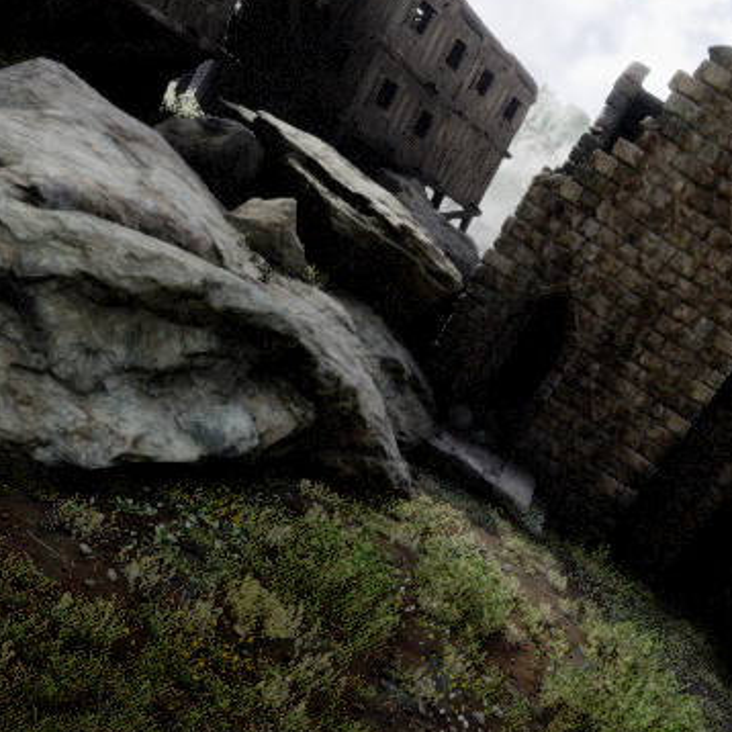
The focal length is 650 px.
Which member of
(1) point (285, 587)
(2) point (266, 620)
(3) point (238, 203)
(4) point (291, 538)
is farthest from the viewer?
(3) point (238, 203)

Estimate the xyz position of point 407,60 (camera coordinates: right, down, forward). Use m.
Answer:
(1.73, -10.76, 24.97)

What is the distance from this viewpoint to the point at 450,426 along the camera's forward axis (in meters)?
15.4

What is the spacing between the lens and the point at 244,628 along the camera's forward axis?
216 inches

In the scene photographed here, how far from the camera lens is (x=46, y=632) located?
4.28m

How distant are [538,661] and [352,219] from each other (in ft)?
32.0

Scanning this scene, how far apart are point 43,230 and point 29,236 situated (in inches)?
7.9

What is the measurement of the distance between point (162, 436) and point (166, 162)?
21.7 feet

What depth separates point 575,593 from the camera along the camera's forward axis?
1113 cm

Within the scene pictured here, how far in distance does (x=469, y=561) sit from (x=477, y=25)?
77.2 feet

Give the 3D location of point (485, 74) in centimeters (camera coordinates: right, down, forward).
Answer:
(561, -1287, 3073)

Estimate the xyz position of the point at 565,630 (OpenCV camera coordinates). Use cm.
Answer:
(310, 411, 939)

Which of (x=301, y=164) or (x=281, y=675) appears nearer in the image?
(x=281, y=675)

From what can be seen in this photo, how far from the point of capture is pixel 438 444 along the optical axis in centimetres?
1379

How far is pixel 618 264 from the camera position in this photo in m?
14.3

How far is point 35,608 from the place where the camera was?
14.5ft

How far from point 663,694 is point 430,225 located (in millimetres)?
15816

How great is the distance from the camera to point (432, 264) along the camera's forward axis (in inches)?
561

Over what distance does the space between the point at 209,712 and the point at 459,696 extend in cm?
292

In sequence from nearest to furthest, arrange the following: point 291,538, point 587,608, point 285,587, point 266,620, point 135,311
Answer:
point 266,620
point 285,587
point 291,538
point 135,311
point 587,608

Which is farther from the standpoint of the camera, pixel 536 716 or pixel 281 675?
pixel 536 716

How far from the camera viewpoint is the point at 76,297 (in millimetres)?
7179
